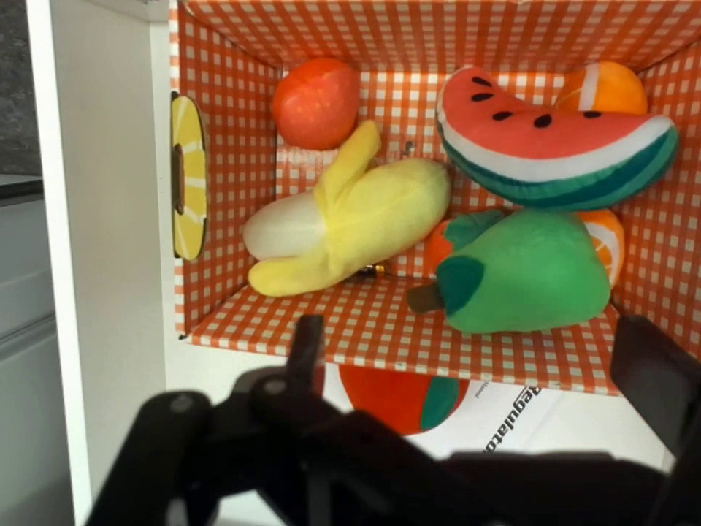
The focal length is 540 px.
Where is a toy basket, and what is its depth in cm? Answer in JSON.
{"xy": [690, 44], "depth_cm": 25.8}
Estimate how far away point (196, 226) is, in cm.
25.7
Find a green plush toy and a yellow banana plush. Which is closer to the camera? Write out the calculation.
Green plush toy: pixel (524, 282), depth: about 24.7 cm
Yellow banana plush: pixel (372, 210), depth: about 30.0 cm
Compare the depths: 24.7 < 30.0
Closer: green plush toy
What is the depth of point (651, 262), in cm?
28.2
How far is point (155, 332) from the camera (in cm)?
40.9
